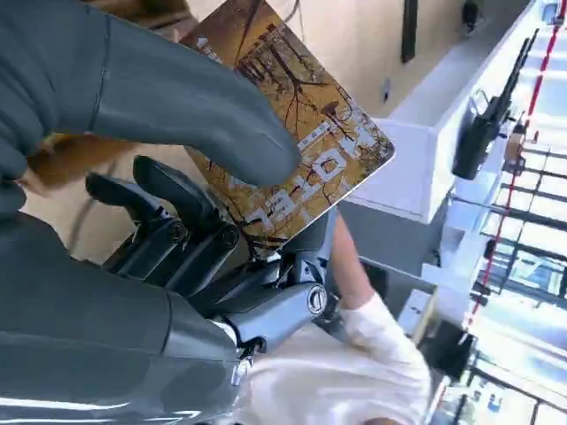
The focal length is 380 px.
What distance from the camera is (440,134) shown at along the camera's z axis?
61.9cm

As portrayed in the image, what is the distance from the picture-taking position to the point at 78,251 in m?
0.448

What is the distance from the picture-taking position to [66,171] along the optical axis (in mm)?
301

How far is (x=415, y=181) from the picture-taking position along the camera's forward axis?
0.687m

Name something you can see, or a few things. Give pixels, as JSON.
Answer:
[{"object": "card", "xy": [305, 150]}]

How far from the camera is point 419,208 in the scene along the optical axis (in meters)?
0.721

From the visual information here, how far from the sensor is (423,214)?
0.725 m

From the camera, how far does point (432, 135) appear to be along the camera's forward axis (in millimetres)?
616
